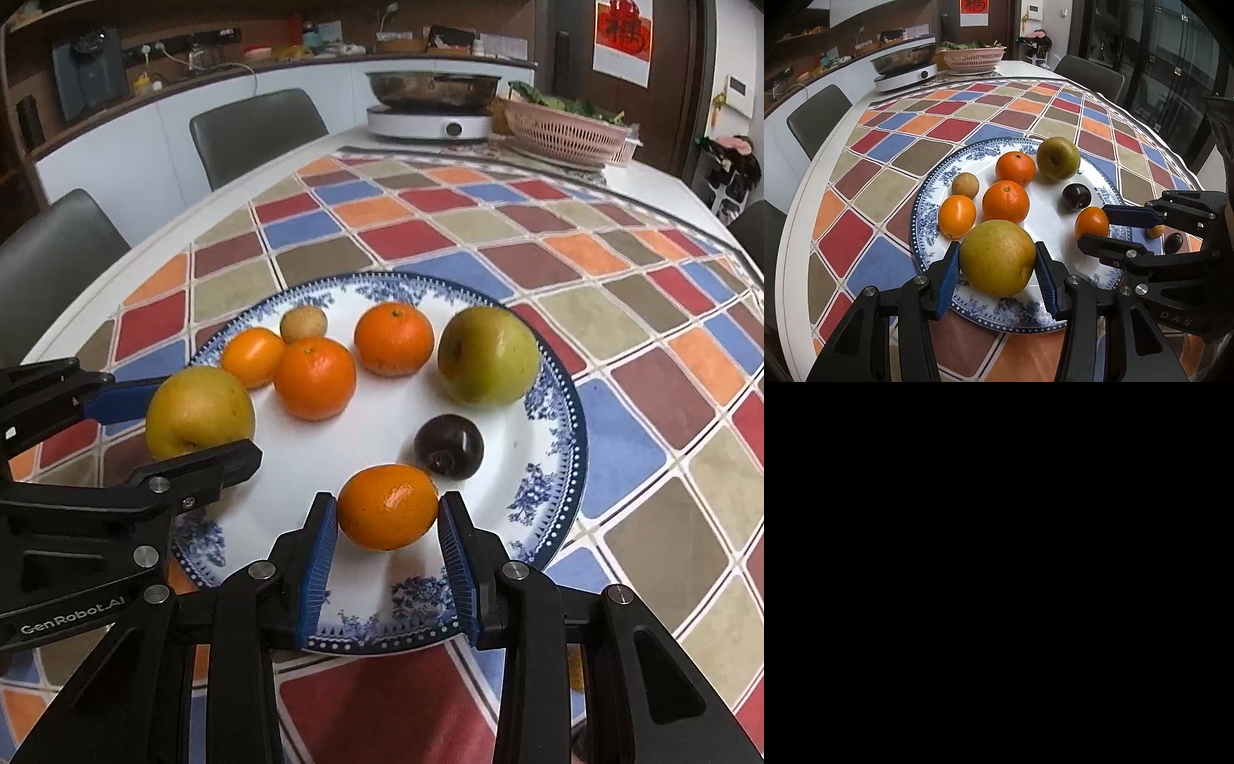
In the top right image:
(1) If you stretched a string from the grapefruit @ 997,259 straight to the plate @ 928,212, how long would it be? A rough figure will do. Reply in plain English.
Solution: The real-world distance between the grapefruit @ 997,259 and the plate @ 928,212 is approximately 0.10 m.
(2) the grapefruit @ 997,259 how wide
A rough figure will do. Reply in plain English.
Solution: In reality, the grapefruit @ 997,259 is 0.04 m wide.
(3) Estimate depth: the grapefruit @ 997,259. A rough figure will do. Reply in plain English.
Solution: From the lens, the grapefruit @ 997,259 is about 0.09 m away.
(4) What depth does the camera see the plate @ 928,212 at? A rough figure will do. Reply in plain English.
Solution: Relative to the camera, the plate @ 928,212 sits at a depth of 0.16 m.
